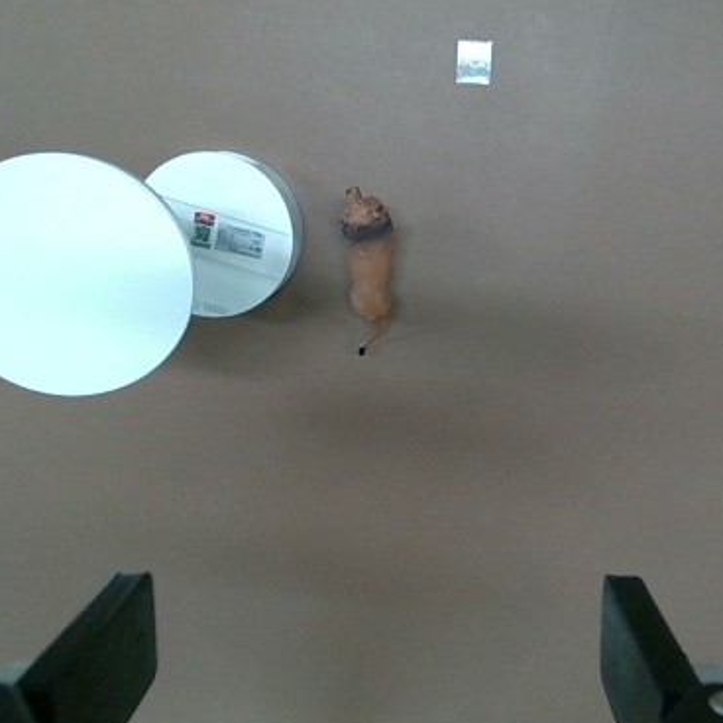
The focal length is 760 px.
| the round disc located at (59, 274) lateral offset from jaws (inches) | 6.4 left |
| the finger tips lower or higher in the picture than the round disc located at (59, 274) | lower |
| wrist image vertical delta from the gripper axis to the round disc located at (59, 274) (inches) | 2.4 up |
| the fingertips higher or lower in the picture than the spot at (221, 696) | higher |
